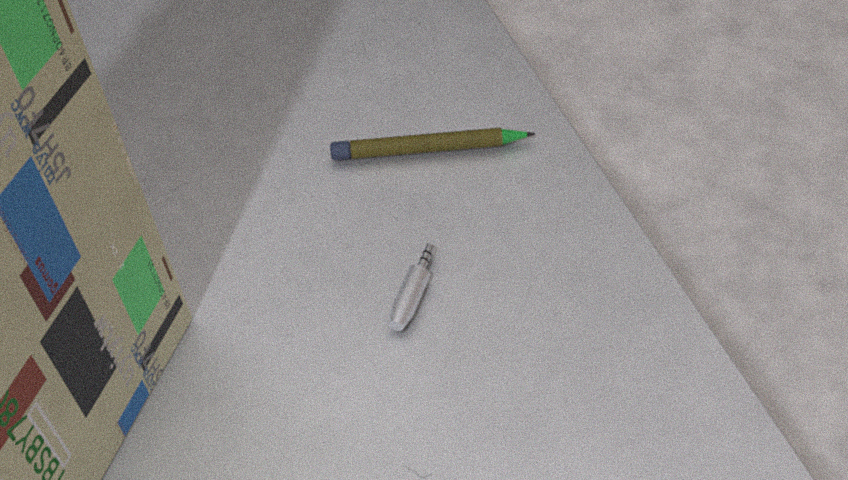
Farther one, the plug at (410,291) or pixel (666,67)? Pixel (666,67)
Of the pen at (424,143) and pixel (0,425), which lies nearer to the camera? Pixel (0,425)
So how far away from us is pixel (384,41) in this picture? Roughly is fine. 471 mm
